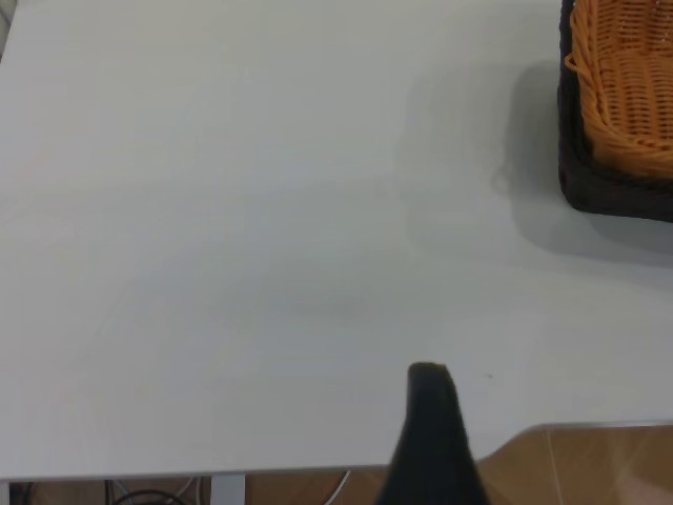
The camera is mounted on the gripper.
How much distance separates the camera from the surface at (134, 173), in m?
0.555 m.

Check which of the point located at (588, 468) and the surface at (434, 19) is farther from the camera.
The point located at (588, 468).

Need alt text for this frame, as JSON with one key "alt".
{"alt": "A mostly bare white tabletop seen from above, with a woven basket at the upper right and cables below the near edge"}

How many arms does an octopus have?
An octopus has eight arms.

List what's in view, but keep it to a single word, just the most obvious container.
Basket

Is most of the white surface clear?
Yes, it's mostly empty.

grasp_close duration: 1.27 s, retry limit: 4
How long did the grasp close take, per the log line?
The grasp close took 1.27 s.

